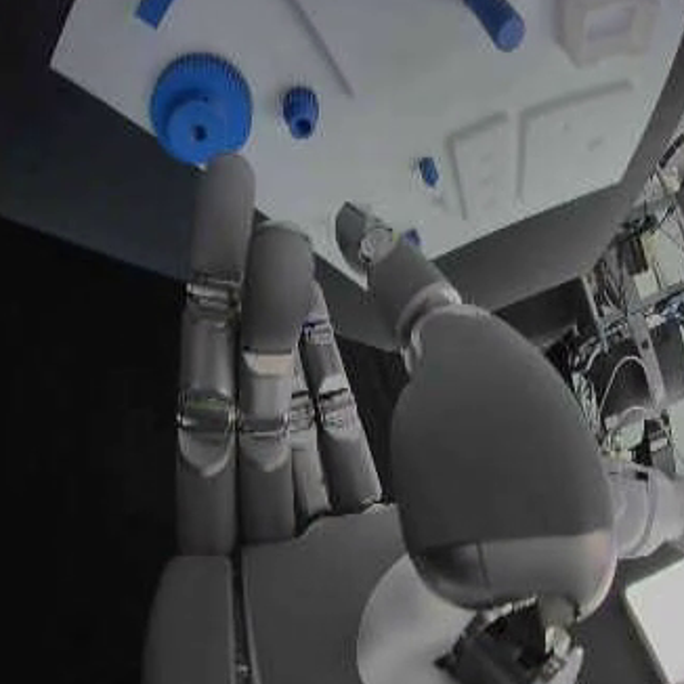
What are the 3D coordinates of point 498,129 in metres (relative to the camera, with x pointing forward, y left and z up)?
(0.173, -0.116, 0.134)

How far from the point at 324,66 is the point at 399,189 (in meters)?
0.12

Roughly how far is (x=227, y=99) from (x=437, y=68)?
0.12 meters

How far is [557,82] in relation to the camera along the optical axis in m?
0.13

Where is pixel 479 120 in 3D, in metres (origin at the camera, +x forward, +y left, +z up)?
(0.170, -0.098, 0.134)

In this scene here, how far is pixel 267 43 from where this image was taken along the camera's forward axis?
0.12m

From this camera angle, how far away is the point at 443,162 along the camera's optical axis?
0.21 metres

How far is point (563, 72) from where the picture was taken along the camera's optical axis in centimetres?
12.4

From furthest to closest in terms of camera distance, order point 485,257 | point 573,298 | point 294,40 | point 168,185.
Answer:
1. point 573,298
2. point 485,257
3. point 168,185
4. point 294,40

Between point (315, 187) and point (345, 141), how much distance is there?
0.143ft

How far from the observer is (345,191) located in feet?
0.75

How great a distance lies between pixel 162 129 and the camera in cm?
13.1

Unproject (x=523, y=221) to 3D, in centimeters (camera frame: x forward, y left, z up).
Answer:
(30.6, -23.2, 12.8)

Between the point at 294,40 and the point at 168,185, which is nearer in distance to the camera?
the point at 294,40

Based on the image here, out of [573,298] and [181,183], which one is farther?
[573,298]

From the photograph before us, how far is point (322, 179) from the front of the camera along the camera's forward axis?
8.33 inches

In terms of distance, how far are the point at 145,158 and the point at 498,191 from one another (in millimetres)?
304

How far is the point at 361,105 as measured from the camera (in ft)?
0.52

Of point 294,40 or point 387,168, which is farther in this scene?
point 387,168

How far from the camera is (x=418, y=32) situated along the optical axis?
114 millimetres

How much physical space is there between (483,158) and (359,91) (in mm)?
121

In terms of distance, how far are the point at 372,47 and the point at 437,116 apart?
70 mm

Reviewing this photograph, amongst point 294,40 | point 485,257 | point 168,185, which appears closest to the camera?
point 294,40
